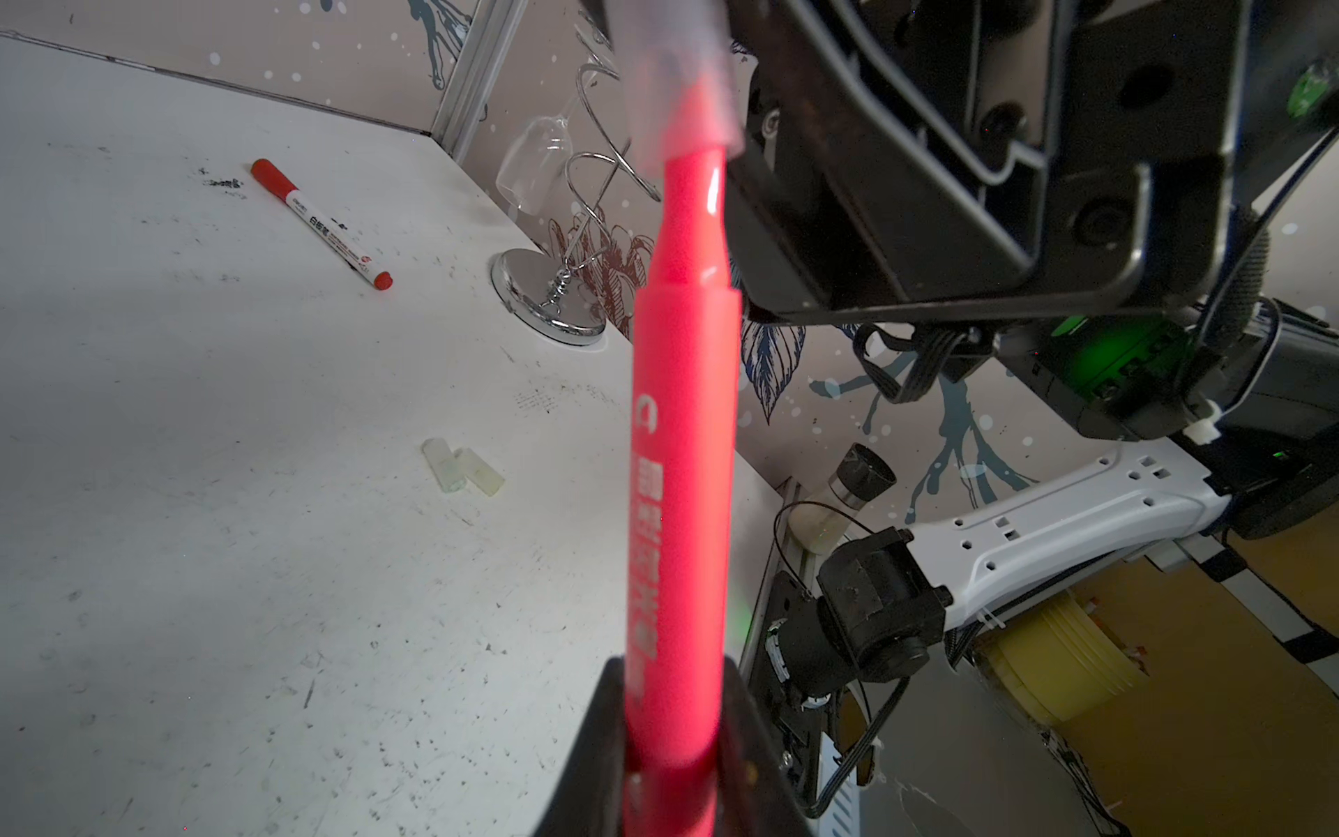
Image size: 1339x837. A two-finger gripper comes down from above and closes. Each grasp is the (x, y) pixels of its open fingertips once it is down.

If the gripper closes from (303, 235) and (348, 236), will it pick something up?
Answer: Yes

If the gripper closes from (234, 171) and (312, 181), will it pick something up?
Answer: No

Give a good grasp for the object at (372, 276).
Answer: [[271, 217], [347, 223]]

